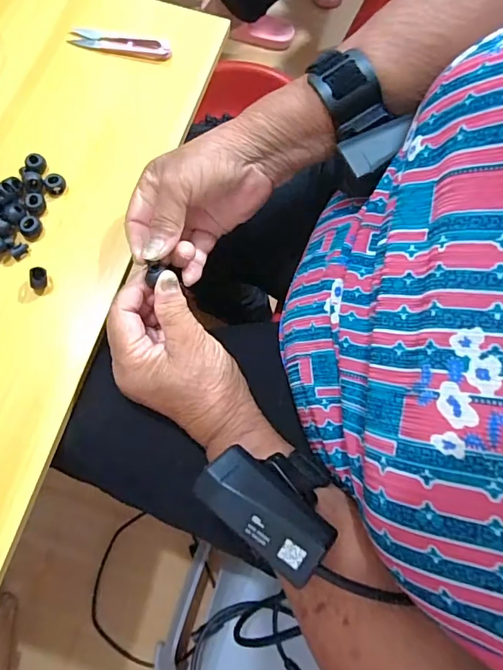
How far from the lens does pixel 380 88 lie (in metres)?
0.29

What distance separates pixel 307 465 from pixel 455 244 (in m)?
0.17

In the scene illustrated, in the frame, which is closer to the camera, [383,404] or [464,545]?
[464,545]

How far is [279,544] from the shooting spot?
0.785 feet

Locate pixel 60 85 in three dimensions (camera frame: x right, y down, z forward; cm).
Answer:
(-18.7, -24.4, 40.0)

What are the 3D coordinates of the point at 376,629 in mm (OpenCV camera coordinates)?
(59, 142, 249)

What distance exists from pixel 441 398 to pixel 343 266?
12.1 centimetres

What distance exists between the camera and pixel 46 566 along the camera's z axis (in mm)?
749

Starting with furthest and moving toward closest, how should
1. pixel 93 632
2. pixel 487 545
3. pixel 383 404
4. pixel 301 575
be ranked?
pixel 93 632 → pixel 301 575 → pixel 383 404 → pixel 487 545

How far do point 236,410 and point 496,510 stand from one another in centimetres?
16.0

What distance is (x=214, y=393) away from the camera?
300mm

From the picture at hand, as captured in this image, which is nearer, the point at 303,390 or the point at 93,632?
the point at 303,390

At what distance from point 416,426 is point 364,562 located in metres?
0.10

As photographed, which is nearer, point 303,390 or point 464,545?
point 464,545

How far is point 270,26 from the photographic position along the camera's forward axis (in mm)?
1048

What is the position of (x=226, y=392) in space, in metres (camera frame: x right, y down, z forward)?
(-0.019, 0.035, 0.303)

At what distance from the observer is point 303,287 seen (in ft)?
1.07

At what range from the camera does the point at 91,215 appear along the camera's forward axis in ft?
1.24

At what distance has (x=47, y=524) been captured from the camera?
0.75m

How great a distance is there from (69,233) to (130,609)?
0.66 meters

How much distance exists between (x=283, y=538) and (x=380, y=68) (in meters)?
0.28

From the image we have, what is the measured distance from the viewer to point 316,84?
0.29 metres

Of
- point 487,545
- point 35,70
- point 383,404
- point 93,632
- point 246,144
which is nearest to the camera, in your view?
point 487,545
